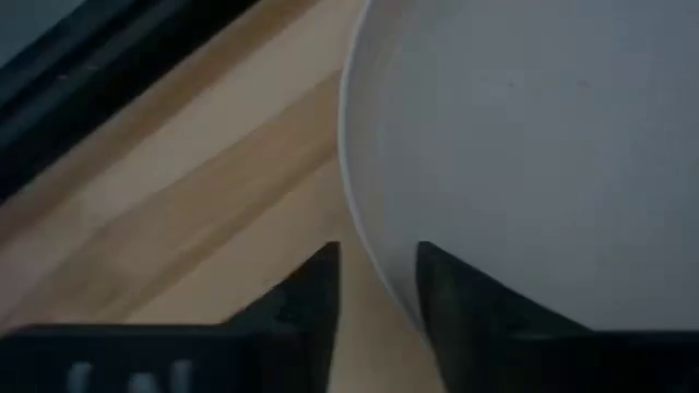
Report fingertip-to-pale grey plate seen at 524,142 range. [m] A rough figure will do. Format: JSON
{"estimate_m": 0.06}

